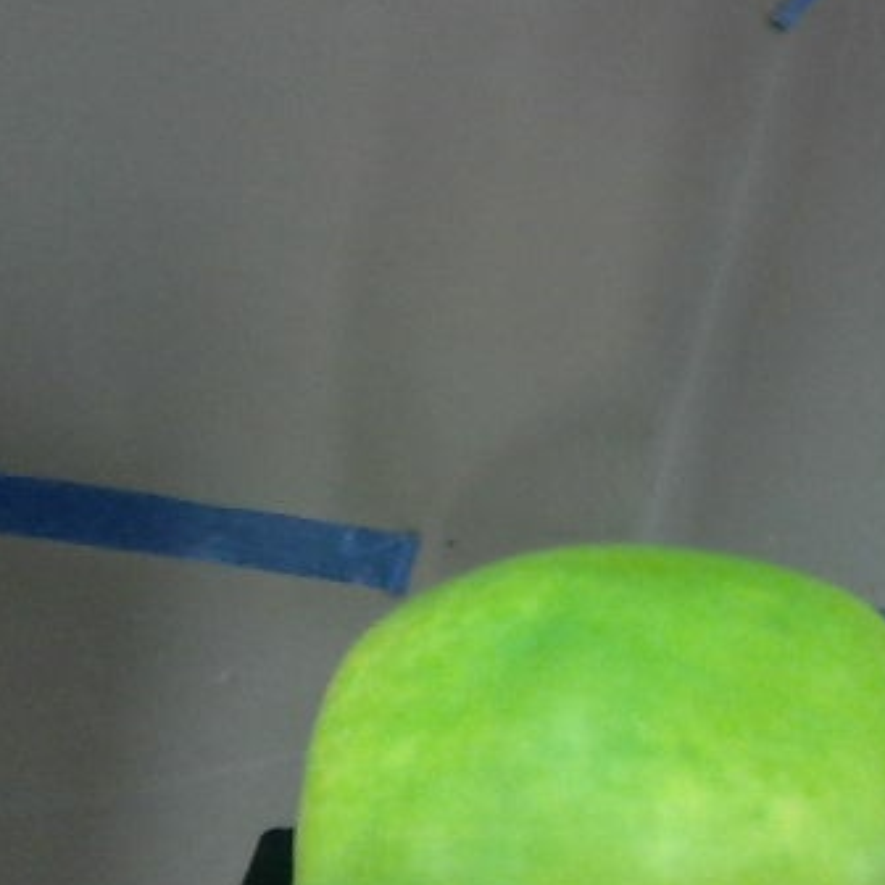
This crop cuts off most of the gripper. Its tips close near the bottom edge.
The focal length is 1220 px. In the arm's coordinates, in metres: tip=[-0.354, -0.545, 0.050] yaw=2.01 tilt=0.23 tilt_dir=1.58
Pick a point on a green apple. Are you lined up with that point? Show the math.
Green apple: at (633, 817)
Going straight down, the gripper lands at: (505, 698)
Gap right in the picture ≈ -0.005 m, ignoring height (the point only appears right of the landing spot because of the viewpoint)
Gap up in the picture ≈ 0.025 m, ignoring height (the point only appears below the landing spot because of the viewpoint)
Picture right, in the arm's axes = (cos(yaw), sin(yaw)) = (cos(2.01), sin(2.01)) = (-0.425, 0.905)
Picture up, in the arm's axes = (-sin(yaw), cos(yaw)) = (-0.905, -0.425)
Move = gap right * picture right + gap up * picture up = -0.005 * (-0.425, 0.905) + 0.025 * (-0.905, -0.425) = (-0.021, -0.015) m
Target = tip + move = (-0.354, -0.545) + (-0.021, -0.015) = (-0.375, -0.560) m
Distance to move = sqrt((-0.021)^2 + (-0.015)^2) = 0.026 m
Lined up (within 0.02 m)? 0.026 >= 0.02, so no
